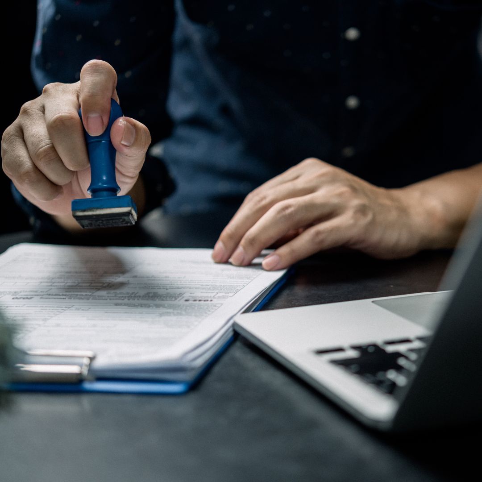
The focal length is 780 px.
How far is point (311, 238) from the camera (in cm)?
68.5
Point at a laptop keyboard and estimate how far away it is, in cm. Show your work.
Pixel: (380, 362)
Edge pixels: (317, 354), (416, 361)
Size in pixels = sqrt((416 - 317)^2 + (361 - 354)^2) = 99 px
Physical size: about 5.7 cm
Distance from the camera = focal length * physical size / size in pixels = 780 * 5.7 / 99 = 44.9 cm
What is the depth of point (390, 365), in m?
0.441
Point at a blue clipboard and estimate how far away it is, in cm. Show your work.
Pixel: (137, 383)
Edge pixels: (7, 389), (293, 269)
Size in pixels = sqrt((293 - 7)^2 + (389 - 269)^2) = 310 px
Physical size: about 18.2 cm
Distance from the camera = focal length * physical size / size in pixels = 780 * 18.2 / 310 = 45.8 cm
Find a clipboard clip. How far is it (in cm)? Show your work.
Pixel: (52, 367)
Edge pixels: (11, 369), (90, 363)
Size in pixels = sqrt((90 - 11)^2 + (369 - 363)^2) = 79 px
Physical size: about 4.7 cm
Distance from the camera = focal length * physical size / size in pixels = 780 * 4.7 / 79 = 46.4 cm
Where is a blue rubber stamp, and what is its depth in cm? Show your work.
Pixel: (103, 184)
Edge pixels: (103, 227), (111, 100)
Size in pixels = sqrt((111 - 103)^2 + (227 - 100)^2) = 127 px
Physical size: about 9.8 cm
Distance from the camera = focal length * physical size / size in pixels = 780 * 9.8 / 127 = 60.2 cm
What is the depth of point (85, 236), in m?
0.857
